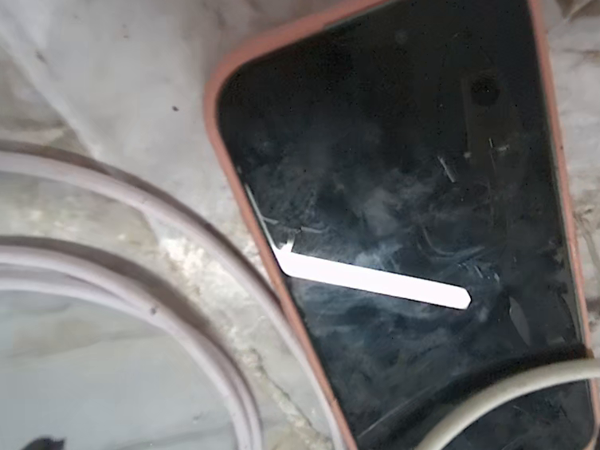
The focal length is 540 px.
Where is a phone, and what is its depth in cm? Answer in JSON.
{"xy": [378, 119], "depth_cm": 11.6}
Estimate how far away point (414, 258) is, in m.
0.13
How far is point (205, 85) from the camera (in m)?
0.11
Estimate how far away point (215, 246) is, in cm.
13.0
